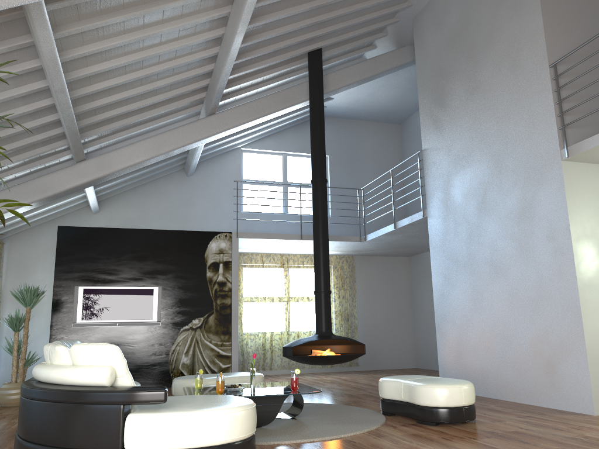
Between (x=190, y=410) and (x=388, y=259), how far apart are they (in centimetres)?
917

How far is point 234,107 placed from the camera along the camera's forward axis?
7.99 m

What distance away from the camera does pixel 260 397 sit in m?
4.54

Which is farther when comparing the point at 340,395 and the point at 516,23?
the point at 340,395

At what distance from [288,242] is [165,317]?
2.64 meters

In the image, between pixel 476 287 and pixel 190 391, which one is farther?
pixel 476 287

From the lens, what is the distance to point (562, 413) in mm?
5035

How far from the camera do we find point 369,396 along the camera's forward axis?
6712mm

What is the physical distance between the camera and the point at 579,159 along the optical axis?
210 inches

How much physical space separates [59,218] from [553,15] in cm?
881

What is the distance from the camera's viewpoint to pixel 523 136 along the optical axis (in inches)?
232

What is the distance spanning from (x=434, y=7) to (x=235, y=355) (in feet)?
21.0

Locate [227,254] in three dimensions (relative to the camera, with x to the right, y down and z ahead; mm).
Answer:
(-1268, 519, 9108)

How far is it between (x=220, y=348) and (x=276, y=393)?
14.4ft

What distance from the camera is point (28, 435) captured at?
3364mm

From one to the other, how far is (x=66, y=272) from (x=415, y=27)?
6.84m

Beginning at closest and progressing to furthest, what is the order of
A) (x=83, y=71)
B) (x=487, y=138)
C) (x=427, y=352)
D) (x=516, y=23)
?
(x=83, y=71), (x=516, y=23), (x=487, y=138), (x=427, y=352)

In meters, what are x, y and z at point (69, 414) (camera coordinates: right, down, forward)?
(-1.39, 1.15, 3.15)

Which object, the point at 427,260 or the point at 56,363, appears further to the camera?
the point at 427,260

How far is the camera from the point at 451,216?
719cm

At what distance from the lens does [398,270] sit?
39.1 ft

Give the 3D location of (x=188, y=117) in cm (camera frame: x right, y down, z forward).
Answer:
(-177, -172, 830)

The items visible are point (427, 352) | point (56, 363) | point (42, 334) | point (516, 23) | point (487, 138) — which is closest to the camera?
point (56, 363)
